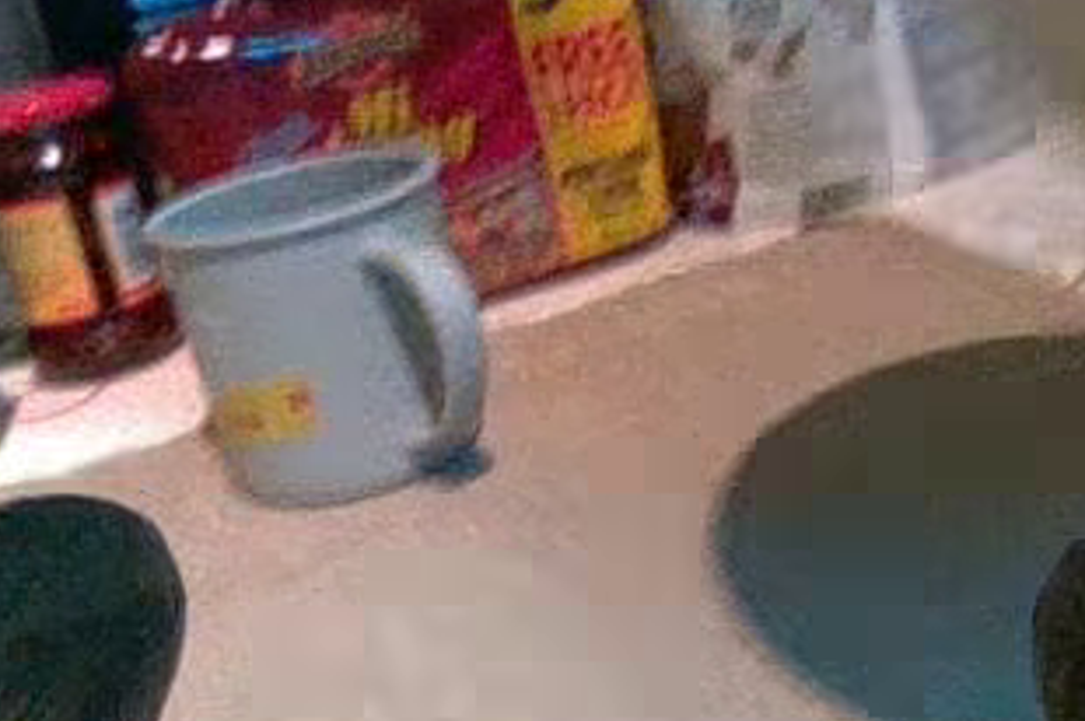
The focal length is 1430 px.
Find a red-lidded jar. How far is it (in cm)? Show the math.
Position in the image: (43, 166)
Edges: (26, 84), (105, 371)
Size in pixels = sqrt((105 - 26)^2 + (371 - 84)^2) = 298 px
Real size: about 10.6 cm
Distance = focal length * real size / size in pixels = 1430 * 10.6 / 298 = 50.9 cm
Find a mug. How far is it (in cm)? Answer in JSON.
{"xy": [323, 295], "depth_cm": 34.6}
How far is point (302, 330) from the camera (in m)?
0.35
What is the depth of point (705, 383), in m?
0.40
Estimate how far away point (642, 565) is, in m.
0.31
